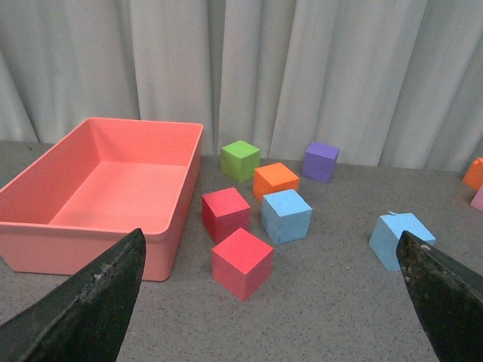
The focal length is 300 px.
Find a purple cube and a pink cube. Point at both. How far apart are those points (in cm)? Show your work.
Purple cube: at (321, 156), depth ≈ 63.1 cm
Pink cube: at (242, 258), depth ≈ 38.7 cm
Difference in the image plane ≈ 22.6 cm
Depth difference = 63.1 - 38.7 = 24.4 cm
Total distance = √(difference in the image plane² + depth difference²) = √(22.6² + 24.4²) = 33.3 cm
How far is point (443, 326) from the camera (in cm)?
8.0
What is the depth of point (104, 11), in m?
0.577
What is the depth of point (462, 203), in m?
0.623
